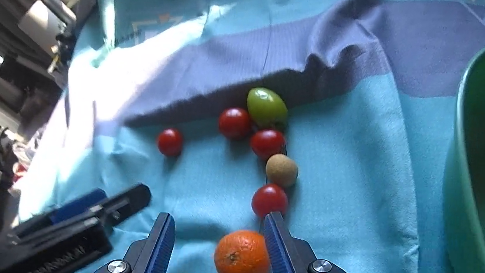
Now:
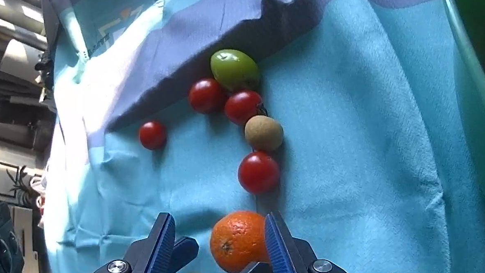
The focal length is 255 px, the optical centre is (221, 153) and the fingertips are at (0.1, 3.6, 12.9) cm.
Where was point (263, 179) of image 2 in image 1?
[273, 208]
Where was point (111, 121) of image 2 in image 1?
[130, 117]
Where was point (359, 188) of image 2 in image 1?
[351, 233]
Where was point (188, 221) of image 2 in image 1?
[190, 230]
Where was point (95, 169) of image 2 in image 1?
[101, 157]
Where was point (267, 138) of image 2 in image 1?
[286, 176]
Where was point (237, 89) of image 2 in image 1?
[266, 127]
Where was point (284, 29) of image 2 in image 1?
[318, 87]
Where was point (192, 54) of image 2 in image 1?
[231, 82]
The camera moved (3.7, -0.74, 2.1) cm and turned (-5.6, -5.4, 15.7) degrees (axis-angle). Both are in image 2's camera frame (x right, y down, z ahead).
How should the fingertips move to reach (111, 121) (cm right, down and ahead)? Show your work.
Same point in image 1: (130, 117)
Lens distortion: too large to triangulate
Depth: about 29.0 cm
Right of the camera: about -13.5 cm
Down from the camera: about -3.9 cm
Offset = (right, down, depth) - fingertips = (-13.5, -3.9, 29.0) - (0.1, 3.6, 12.9) = (-13.6, -7.5, 16.1) cm
Between the fingers? no
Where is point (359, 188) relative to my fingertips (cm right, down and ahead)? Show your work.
Same point in image 1: (351, 233)
Lens distortion: too large to triangulate
Depth: about 13.3 cm
Right of the camera: about 8.1 cm
Down from the camera: about 2.1 cm
Offset = (right, down, depth) - fingertips = (8.1, 2.1, 13.3) - (0.1, 3.6, 12.9) = (8.0, -1.5, 0.4) cm
Between the fingers? no
